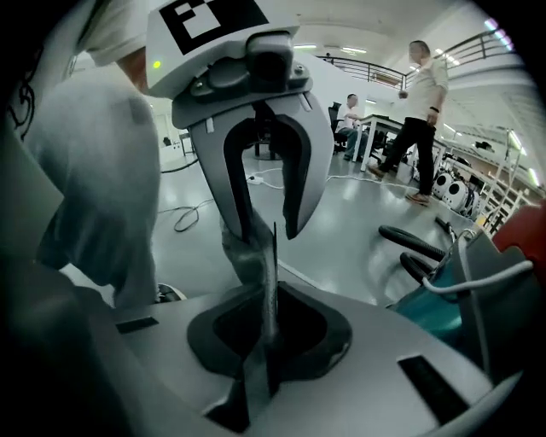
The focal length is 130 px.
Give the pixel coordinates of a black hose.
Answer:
(419, 247)

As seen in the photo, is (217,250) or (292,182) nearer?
(292,182)

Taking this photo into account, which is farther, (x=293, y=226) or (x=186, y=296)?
(x=186, y=296)

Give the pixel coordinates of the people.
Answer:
(424,103)

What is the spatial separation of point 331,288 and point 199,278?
1.391 ft

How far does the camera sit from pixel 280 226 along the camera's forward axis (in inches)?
22.29

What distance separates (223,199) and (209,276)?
382 millimetres

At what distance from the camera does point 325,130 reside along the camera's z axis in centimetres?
9.9

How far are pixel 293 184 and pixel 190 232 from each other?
1.909 ft

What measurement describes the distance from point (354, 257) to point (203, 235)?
0.63 m

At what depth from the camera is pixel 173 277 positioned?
14.10 inches

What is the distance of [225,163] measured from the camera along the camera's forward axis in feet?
0.33

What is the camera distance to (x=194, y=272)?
382mm

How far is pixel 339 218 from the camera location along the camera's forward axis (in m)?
0.63

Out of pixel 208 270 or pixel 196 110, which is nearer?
pixel 196 110

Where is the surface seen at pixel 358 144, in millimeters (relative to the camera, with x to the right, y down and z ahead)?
(1429, -1239, 1768)

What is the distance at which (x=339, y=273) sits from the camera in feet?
1.29

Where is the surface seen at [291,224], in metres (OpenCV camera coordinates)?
(0.016, 0.005, 0.117)

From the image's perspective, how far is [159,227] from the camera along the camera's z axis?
54.5 centimetres
